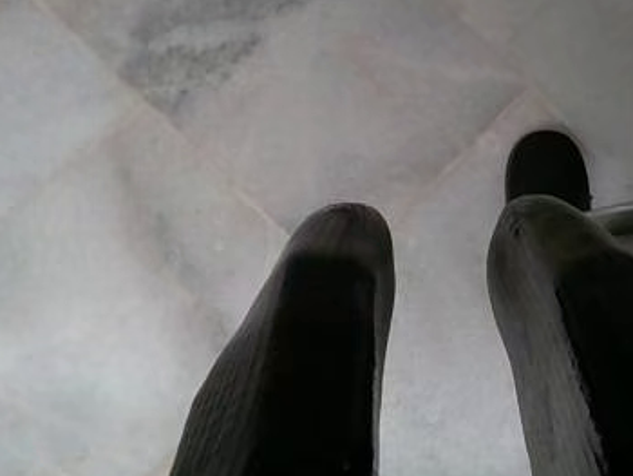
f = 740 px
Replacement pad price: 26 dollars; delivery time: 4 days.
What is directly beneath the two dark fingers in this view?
A floor
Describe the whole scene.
The view looks down at a pale, marble-like tiled floor with grey patches and thin diagonal joint lines. Two dark, rounded gripper fingers reach in from the bottom edge, and a small black rounded shape shows just beyond the right one. Nothing is being held between the fingers.
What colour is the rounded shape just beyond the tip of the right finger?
Black
From the camera, how far is pixel x=556, y=134? Round it. Use a full sentence.
Looking through the camera, pixel x=556, y=134 is about 62 centimeters away.
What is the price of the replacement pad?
The replacement pad costs 26 dollars.
